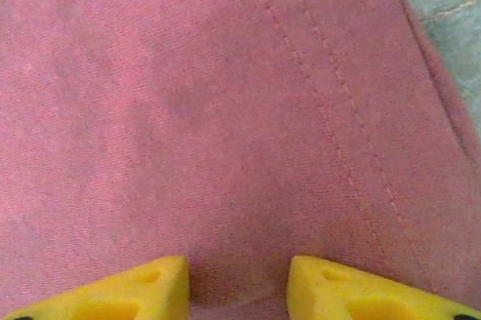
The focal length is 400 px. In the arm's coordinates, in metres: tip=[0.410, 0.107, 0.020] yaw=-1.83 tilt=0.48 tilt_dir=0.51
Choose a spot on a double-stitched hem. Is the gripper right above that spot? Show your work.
Double-stitched hem: pixel (318, 84)
Going straight down, the gripper lands at: (242, 272)
Gap right in the image ≈ 0.016 m
Gap up in the image ≈ 0.044 m
Image right, in the arm's axes = (cos(yaw), sin(yaw)) = (cos(-1.83), sin(-1.83)) = (-0.256, -0.967)
Image up, in the arm's axes = (-sin(yaw), cos(yaw)) = (0.967, -0.256)
Move = gap right × image right + gap up × image up = 0.016 × (-0.256, -0.967) + 0.044 × (0.967, -0.256) = (0.038, -0.027) m
Target = tip + move = (0.410, 0.107) + (0.038, -0.027) = (0.448, 0.080) m
Length of the move = √(0.038² + (-0.027)²) = 0.047 m
Lined up (within 0.02 m)? 0.047 ≥ 0.02, so no
